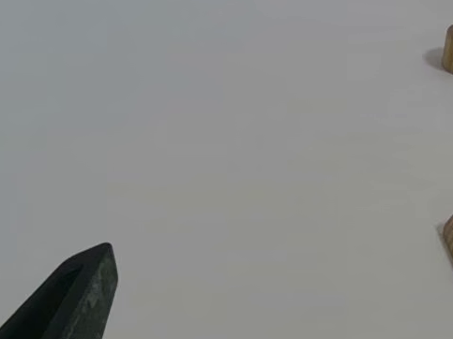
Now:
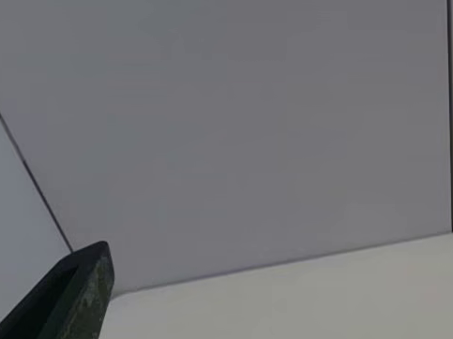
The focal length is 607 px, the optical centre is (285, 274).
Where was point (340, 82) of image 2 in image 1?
out of view
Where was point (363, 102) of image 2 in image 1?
out of view
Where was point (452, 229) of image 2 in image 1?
out of view
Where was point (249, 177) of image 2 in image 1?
out of view
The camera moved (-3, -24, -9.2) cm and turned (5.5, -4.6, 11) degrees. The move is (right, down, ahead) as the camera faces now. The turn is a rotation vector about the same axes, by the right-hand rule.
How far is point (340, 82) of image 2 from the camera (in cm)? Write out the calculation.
Same point in image 1: out of view, so can't triangulate
Estimated depth ≈ 53.7 cm
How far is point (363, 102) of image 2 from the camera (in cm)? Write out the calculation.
Same point in image 1: out of view, so can't triangulate
Estimated depth ≈ 55.0 cm
